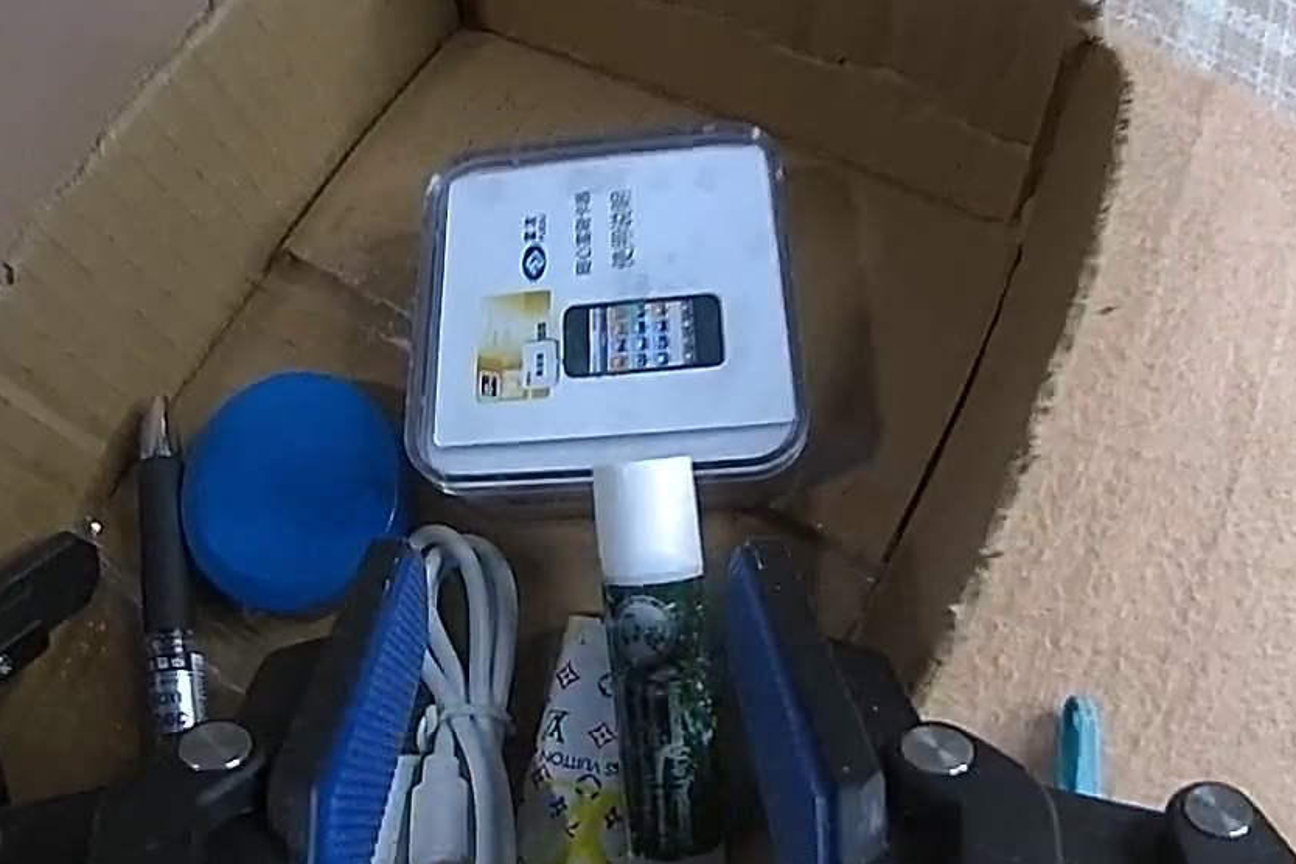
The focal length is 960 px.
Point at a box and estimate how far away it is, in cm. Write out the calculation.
Location: (608, 288)
Edges: (411, 339), (790, 305)
Span in the image = sqrt((790 - 411)^2 + (339 - 305)^2) = 381 px
Actual span ≈ 6.9 cm
Distance from the camera = focal length * actual span / span in the image = 960 * 6.9 / 381 = 17.4 cm
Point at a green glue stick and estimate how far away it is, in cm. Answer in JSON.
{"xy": [659, 633], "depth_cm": 13.6}
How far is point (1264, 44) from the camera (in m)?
0.213
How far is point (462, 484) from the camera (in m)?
0.162
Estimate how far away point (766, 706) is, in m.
0.093
